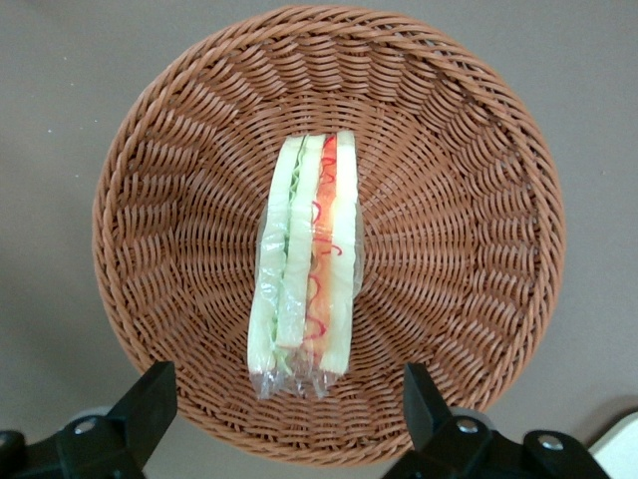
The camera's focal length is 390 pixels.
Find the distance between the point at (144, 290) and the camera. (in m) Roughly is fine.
Around 0.27 metres.
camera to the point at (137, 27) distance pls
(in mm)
It's 268 millimetres away.
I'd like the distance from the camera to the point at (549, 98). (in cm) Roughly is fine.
The depth is 27 centimetres.
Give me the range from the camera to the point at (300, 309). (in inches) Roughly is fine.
Maybe 7 inches.
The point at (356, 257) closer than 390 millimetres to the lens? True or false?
true
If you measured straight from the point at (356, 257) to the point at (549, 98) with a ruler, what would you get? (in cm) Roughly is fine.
Close to 19 centimetres.
